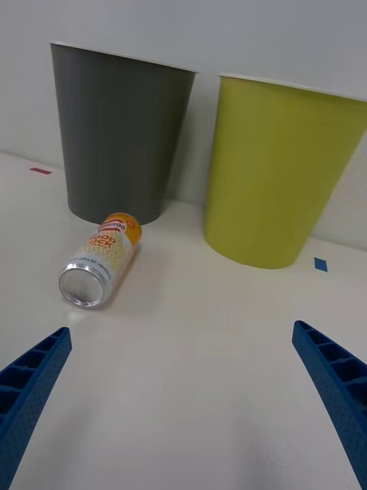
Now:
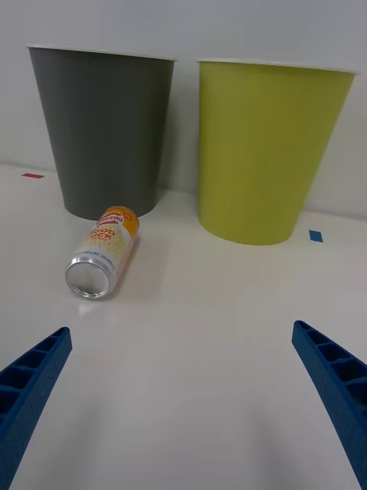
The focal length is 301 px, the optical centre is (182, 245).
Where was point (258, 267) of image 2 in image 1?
[260, 291]
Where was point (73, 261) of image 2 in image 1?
[69, 266]
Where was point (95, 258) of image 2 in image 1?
[91, 266]
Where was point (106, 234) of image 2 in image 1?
[106, 241]
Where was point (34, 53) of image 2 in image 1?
[56, 50]
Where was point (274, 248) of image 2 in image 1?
[277, 273]
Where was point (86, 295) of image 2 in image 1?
[78, 302]
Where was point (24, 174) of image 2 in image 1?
[31, 169]
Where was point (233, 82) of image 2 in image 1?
[254, 100]
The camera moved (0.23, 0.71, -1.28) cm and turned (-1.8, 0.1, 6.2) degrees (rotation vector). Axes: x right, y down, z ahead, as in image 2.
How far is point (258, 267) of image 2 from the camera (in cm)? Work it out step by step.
In image 1: (260, 291)
Lens distortion: small
With the camera's turn undone = (260, 291) rotated by (1.8, -0.1, -6.2) degrees = (263, 273)
Shift in y = 273 - 267 = 6 px, too small to triangulate
Depth ≈ 39.4 cm
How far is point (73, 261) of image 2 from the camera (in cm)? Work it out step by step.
In image 1: (69, 266)
Lens distortion: small
With the camera's turn undone = (69, 266) rotated by (1.8, -0.1, -6.2) degrees = (71, 269)
Shift in y = 269 - 261 = 8 px, too small to triangulate
Depth ≈ 29.5 cm
